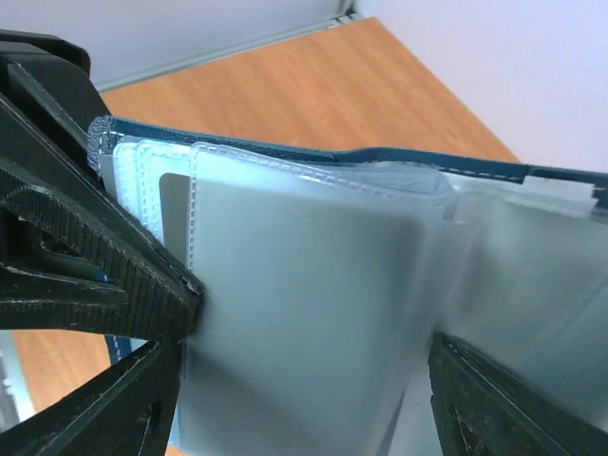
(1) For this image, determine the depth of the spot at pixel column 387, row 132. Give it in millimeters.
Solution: 571
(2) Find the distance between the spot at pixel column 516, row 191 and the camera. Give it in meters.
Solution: 0.065
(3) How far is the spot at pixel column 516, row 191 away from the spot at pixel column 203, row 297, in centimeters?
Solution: 6.6
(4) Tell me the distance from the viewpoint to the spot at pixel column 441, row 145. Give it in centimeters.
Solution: 57.4
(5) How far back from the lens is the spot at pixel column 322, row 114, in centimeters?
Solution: 57.1
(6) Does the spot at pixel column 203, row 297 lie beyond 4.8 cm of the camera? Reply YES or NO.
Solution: YES
